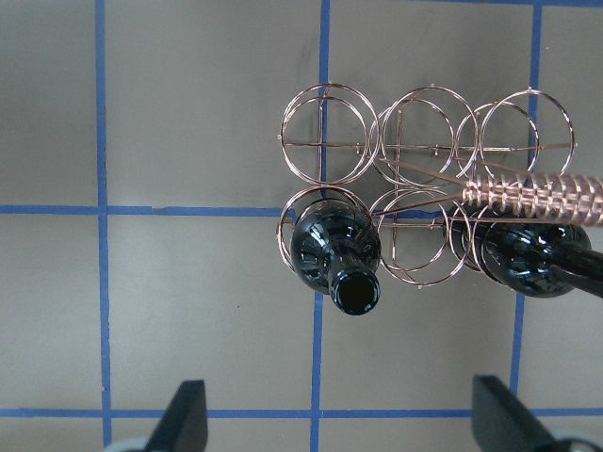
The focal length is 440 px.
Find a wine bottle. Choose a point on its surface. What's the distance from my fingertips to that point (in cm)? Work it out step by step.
Where the fingertips would meet: at (335, 383), depth ≈ 16.0 cm
Wine bottle: at (335, 245), depth ≈ 31.7 cm
Forward = object depth − fingertip depth = 31.7 − 16.0 = 15.7 cm
Right of the fingertips ≈ 1.2 cm
Down from the fingertips ≈ -4.4 cm
Straight-line distance = √(forward² + right² + down²) = √(15.7² + 1.2² + (-4.4)²) = 16.3 cm
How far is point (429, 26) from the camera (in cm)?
48.2
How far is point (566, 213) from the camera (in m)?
0.178
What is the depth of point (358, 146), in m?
0.491
